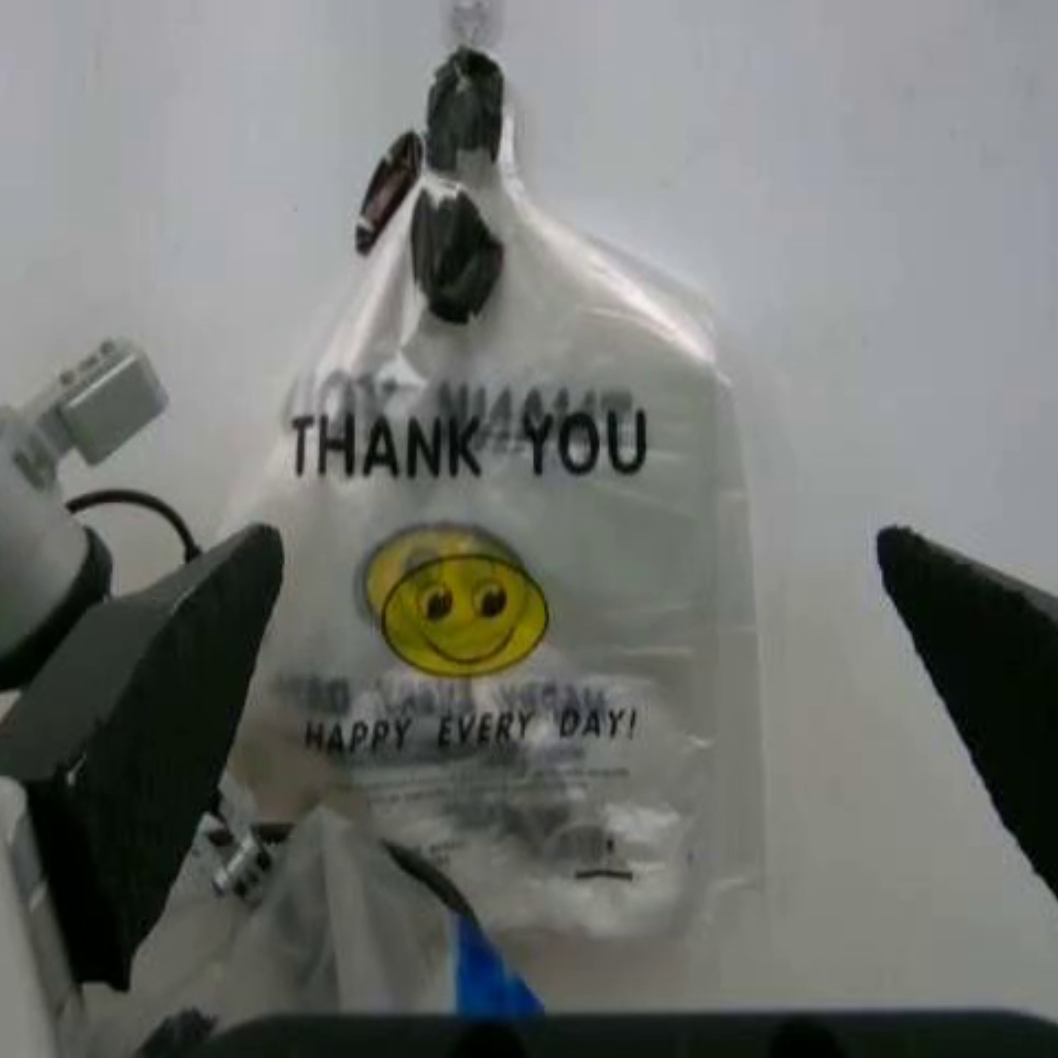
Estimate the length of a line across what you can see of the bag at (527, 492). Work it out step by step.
Physical size ≈ 31.9 cm
Edge pixels: (238, 495), (741, 490)
Size in the image = √((741 − 238)² + (495 − 490)²) = 503 px
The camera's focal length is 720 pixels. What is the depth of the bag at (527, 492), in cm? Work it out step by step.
Depth = focal length × physical size / size in the image = 720 × 31.9 / 503 = 45.7 cm
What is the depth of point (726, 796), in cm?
44.9
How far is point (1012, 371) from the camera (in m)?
0.404
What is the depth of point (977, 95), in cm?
39.6
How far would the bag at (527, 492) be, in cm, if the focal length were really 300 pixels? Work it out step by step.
Depth = focal length × physical size / size in the image = 300 × 31.9 / 503 = 19.0 cm
